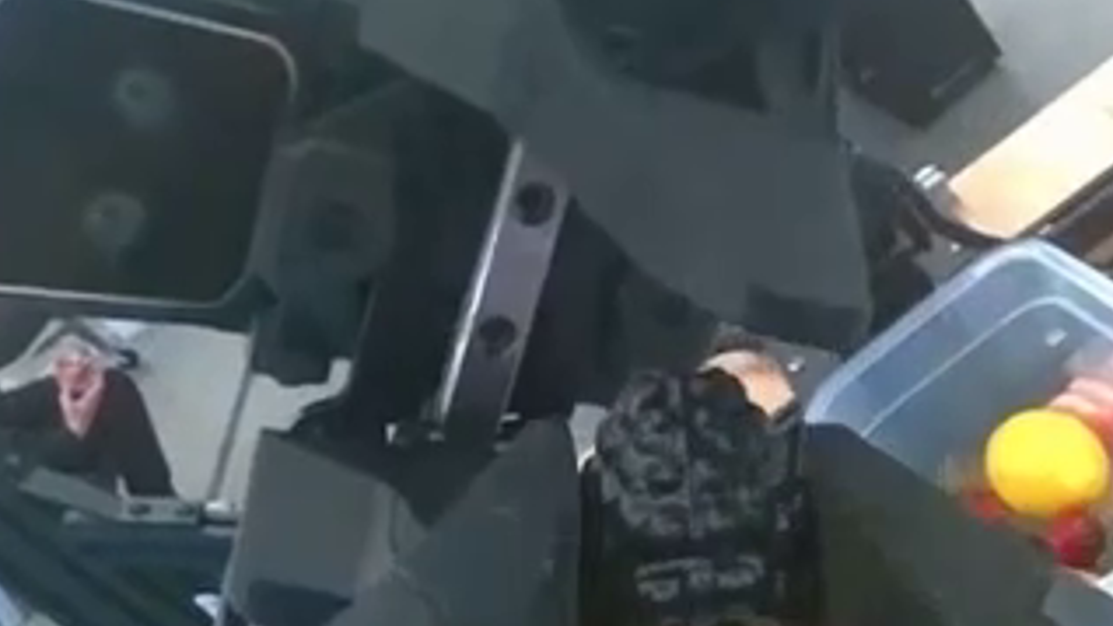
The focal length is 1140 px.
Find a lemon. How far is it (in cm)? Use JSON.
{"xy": [1044, 449], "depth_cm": 43.9}
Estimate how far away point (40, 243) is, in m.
0.163
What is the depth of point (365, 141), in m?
0.171
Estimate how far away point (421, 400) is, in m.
0.178
